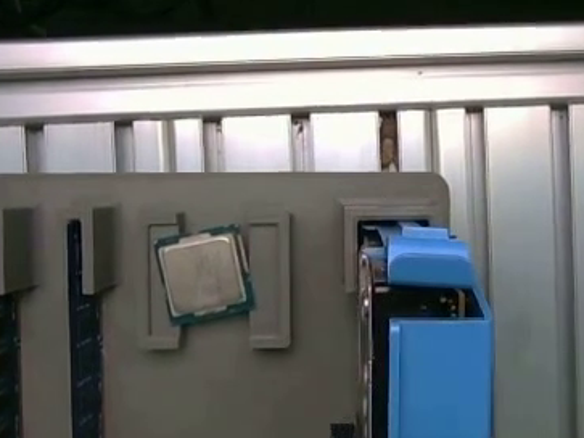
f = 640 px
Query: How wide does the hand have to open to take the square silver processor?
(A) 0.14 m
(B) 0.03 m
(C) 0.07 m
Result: (B)
